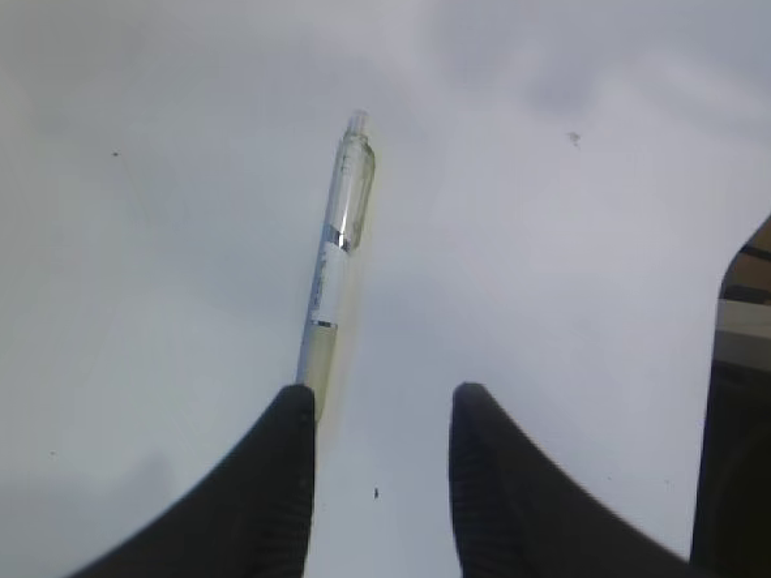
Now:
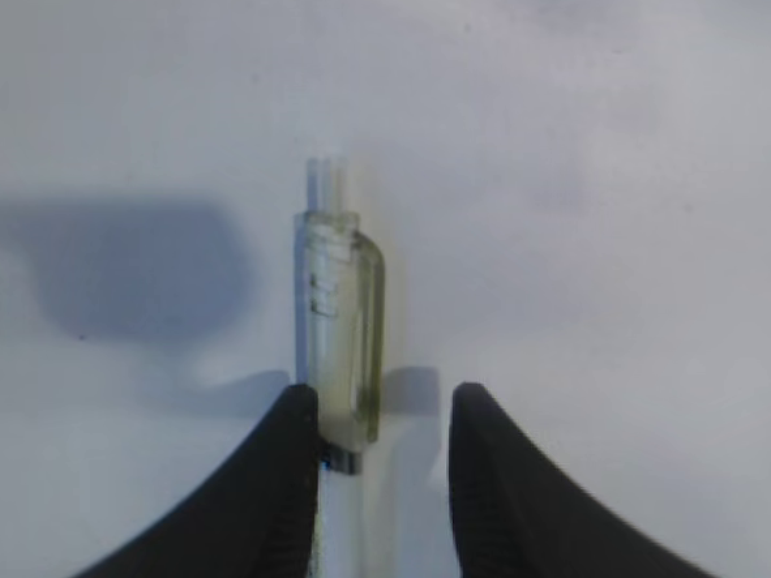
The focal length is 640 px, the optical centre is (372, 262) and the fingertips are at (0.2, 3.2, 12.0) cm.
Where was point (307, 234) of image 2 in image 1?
[346, 139]
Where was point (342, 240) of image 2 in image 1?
[359, 144]
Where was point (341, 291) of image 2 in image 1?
[355, 164]
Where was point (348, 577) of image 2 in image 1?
[333, 303]
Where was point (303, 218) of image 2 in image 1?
[344, 136]
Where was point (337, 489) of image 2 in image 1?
[336, 254]
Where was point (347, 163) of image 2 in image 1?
[367, 116]
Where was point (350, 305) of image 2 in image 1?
[358, 173]
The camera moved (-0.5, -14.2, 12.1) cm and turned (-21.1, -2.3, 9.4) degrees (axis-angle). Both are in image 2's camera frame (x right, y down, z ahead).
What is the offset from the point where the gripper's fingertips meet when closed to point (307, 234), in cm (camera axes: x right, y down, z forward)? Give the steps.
In image 1: (346, 139)
Lens distortion: small
With the camera's turn undone = (346, 139) rotated by (21.1, 2.3, -9.4) degrees = (326, -131)
Shift in y = -131 − 234 = -365 px
Pixels from centre = -131 − 262 = -393 px
Depth = (focal length × move down − pixels from centre × move ahead) ÷ shift = (640 × (-14.2) − (-393) × 12.1) ÷ (-365) = (-9088 − (-4755.3)) ÷ (-365) = -4332.7 ÷ (-365) = 11.9 cm
Right of the camera = (x − centre x) × depth ÷ focal length = (307 − 372) × 11.9 ÷ 640 = -1.2 cm
Down from the camera = (y − centre y) × depth ÷ focal length = (234 − 262) × 11.9 ÷ 640 = -0.5 cm
From the fingertips = (right, down, depth) − fingertips = (-1.2, -0.5, 11.9) − (0.2, 3.2, 12.0) = (-1.4, -3.7, -0.1) cm
Is that point where the fingertips would close? no
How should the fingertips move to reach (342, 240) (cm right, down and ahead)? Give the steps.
In image 1: (359, 144)
Lens distortion: small
With the camera's turn undone = (359, 144) rotated by (21.1, 2.3, -9.4) degrees = (341, -127)
Shift in y = -127 − 240 = -367 px
Pixels from centre = -127 − 262 = -389 px
Depth = (focal length × move down − pixels from centre × move ahead) ÷ shift = (640 × (-14.2) − (-389) × 12.1) ÷ (-367) = (-9088 − (-4706.9)) ÷ (-367) = -4381.1 ÷ (-367) = 11.9 cm
Right of the camera = (x − centre x) × depth ÷ focal length = (342 − 372) × 11.9 ÷ 640 = -0.6 cm
Down from the camera = (y − centre y) × depth ÷ focal length = (240 − 262) × 11.9 ÷ 640 = -0.4 cm
From the fingertips = (right, down, depth) − fingertips = (-0.6, -0.4, 11.9) − (0.2, 3.2, 12.0) = (-0.8, -3.6, -0.1) cm
Is that point where the fingertips would close? no
